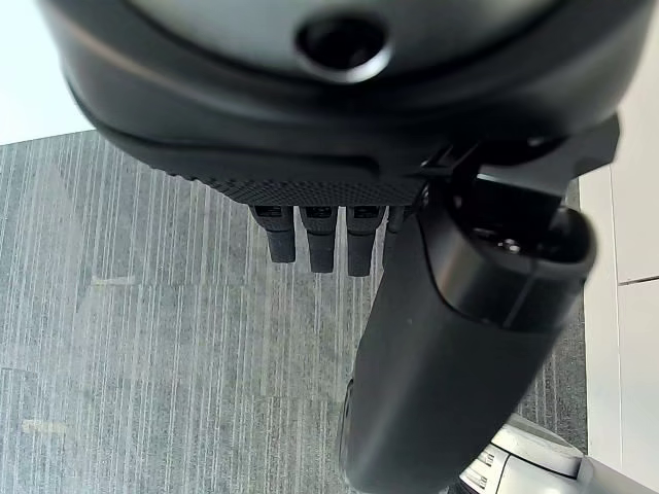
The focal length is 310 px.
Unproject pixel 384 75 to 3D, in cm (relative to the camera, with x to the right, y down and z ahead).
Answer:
(0.6, -2.8, 4.7)

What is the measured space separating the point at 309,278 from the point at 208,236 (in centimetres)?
25.0

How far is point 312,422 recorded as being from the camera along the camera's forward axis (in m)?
0.60

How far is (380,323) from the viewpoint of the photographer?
0.08 metres

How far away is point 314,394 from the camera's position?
1.984 ft

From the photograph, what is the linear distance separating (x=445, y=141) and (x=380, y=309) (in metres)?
0.04

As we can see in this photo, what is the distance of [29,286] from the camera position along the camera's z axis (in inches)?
31.08

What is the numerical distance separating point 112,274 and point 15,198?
0.42m

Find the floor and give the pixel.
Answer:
(135,340)

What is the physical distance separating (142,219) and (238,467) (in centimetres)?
57.8

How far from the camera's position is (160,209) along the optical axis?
0.71 metres

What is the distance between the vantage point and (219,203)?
0.68 meters

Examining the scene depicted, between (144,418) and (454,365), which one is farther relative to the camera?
(144,418)

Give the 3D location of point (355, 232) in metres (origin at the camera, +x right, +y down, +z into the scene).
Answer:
(0.005, -0.012, 0.134)

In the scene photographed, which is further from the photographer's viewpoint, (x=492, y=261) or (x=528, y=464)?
(x=528, y=464)

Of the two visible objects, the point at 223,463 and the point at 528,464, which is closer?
the point at 528,464

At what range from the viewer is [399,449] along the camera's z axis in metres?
0.08

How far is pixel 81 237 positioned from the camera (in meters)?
0.76
